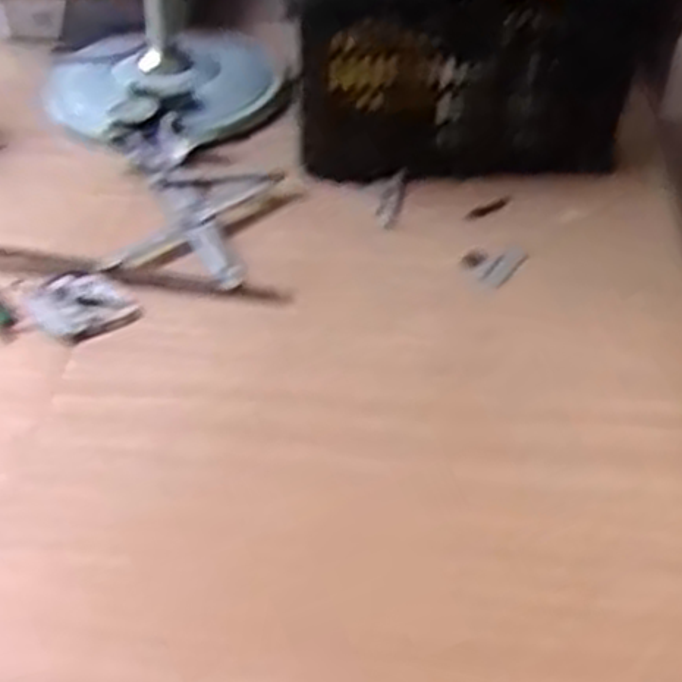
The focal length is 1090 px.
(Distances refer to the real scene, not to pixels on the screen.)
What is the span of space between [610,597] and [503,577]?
108 mm

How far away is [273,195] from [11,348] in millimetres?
449

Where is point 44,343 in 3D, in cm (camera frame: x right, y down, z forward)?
(-36.3, 0.4, 133.2)

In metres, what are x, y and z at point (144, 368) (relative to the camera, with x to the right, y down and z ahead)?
(-0.237, 0.034, 1.308)

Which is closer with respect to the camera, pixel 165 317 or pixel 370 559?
pixel 370 559

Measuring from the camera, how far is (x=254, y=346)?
136.7cm

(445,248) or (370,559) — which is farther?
(445,248)

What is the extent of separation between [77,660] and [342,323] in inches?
22.60

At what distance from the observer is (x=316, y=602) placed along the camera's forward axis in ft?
3.523

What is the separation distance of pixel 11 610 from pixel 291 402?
1.383ft

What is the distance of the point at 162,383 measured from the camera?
1.293m

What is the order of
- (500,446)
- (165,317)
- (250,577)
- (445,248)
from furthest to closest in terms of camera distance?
(445,248), (165,317), (500,446), (250,577)

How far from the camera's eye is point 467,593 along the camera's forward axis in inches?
42.75

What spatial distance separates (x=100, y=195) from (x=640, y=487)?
2.745 feet

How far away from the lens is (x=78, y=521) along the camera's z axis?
112.8 cm

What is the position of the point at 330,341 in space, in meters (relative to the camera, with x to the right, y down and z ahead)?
(-0.013, 0.001, 1.376)

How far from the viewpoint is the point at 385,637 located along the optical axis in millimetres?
1035

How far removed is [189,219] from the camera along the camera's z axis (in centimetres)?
149.3

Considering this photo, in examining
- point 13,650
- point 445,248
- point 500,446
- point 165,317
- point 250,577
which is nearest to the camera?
point 13,650

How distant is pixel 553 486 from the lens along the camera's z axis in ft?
3.951

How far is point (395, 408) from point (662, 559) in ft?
1.187

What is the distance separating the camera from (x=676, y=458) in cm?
121.2

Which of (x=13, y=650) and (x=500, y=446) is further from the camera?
(x=500, y=446)
